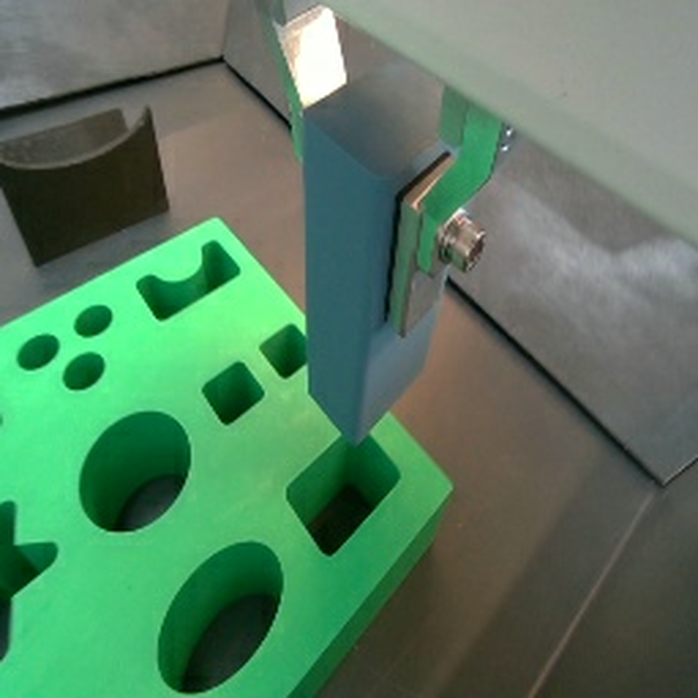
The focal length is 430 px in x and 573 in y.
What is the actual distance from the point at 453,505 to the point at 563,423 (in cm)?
10.3

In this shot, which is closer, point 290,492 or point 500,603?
point 290,492

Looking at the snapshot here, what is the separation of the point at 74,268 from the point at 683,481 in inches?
18.74

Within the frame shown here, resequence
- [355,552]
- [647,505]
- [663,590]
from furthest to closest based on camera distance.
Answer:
[647,505], [663,590], [355,552]

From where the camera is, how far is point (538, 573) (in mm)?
248

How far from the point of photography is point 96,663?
0.167 meters

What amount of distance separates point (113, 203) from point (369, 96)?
0.326m

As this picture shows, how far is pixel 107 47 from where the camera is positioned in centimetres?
53.1

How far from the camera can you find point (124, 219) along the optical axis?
0.389 m

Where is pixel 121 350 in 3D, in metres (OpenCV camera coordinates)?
(-0.130, -0.001, 0.251)

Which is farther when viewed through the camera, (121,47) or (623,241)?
(121,47)

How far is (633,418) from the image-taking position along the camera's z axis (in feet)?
0.955

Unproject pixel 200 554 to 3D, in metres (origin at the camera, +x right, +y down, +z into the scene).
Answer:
(-0.063, 0.069, 0.192)

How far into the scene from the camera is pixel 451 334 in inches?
13.64

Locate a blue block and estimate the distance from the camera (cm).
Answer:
(350, 276), 14.0 cm

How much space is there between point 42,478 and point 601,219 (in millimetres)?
383

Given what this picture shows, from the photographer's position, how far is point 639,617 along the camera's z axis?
235 millimetres

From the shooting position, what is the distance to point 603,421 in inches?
11.80
